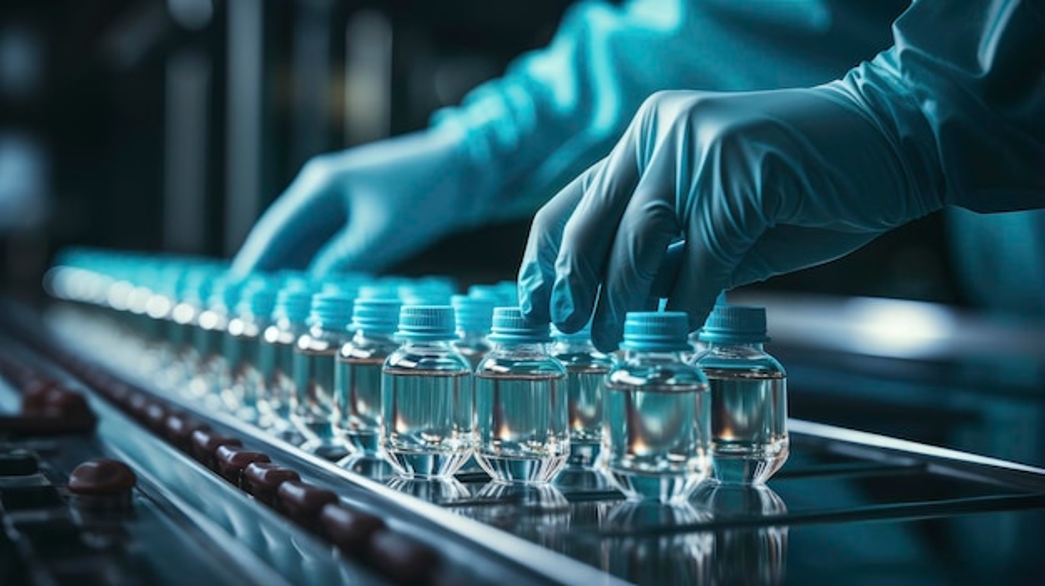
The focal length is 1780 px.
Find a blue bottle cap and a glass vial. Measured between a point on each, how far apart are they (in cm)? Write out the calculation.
Blue bottle cap: at (656, 331), depth ~ 65.8 cm
Glass vial: at (656, 413), depth ~ 67.0 cm
Offset in the image plane ~ 3.1 cm
Depth offset = 67.0 - 65.8 = 1.2 cm
Total distance = sqrt(offset in the image plane**2 + depth offset**2) = sqrt(3.1**2 + 1.2**2) = 3.3 cm
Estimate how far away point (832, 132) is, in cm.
73.8
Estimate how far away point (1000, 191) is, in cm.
80.5
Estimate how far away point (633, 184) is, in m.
0.748
